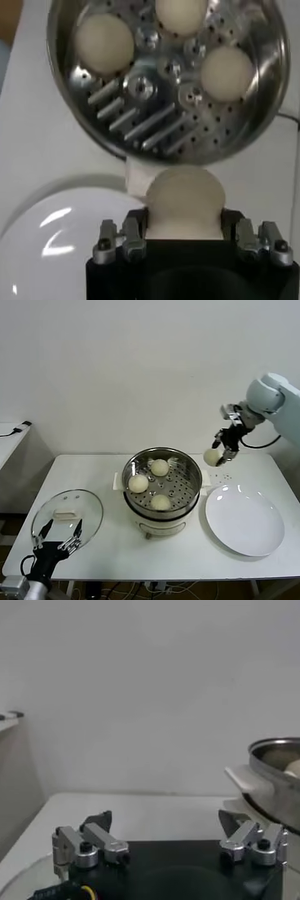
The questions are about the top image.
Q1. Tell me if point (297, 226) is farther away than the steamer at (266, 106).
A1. yes

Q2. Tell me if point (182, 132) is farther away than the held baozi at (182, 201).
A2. yes

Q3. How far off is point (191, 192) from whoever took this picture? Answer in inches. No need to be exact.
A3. 9

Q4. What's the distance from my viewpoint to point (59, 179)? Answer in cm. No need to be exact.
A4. 50

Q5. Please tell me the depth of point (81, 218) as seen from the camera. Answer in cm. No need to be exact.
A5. 48

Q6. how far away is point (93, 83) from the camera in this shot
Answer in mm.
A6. 373

